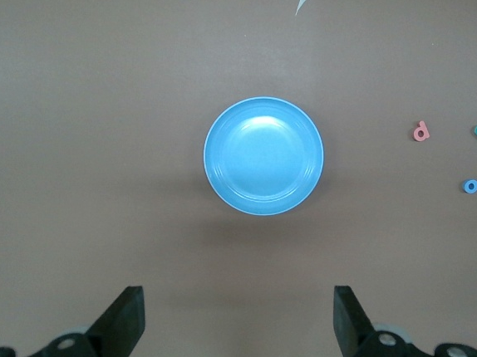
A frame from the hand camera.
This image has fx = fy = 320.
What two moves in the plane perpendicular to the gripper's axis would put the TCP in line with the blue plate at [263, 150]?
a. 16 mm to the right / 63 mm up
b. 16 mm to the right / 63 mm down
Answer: a
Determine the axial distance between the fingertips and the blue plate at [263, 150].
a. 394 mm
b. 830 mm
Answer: a
